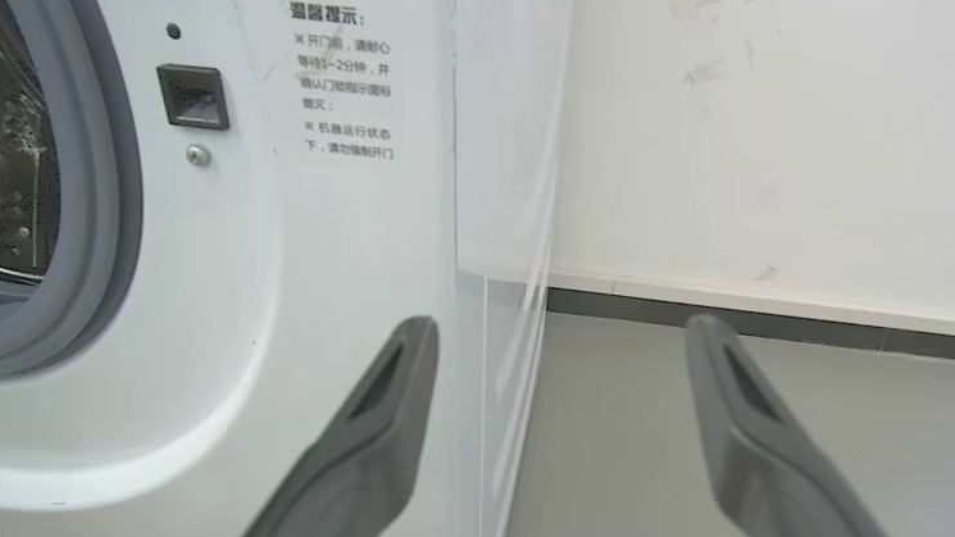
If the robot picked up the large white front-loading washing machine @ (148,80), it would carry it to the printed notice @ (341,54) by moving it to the right in the frame.
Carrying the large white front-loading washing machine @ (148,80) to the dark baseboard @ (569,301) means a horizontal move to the right in the frame.
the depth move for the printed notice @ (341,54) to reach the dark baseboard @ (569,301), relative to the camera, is farther
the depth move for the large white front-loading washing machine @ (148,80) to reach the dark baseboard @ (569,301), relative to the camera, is farther
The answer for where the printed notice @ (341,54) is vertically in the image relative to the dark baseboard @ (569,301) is up.
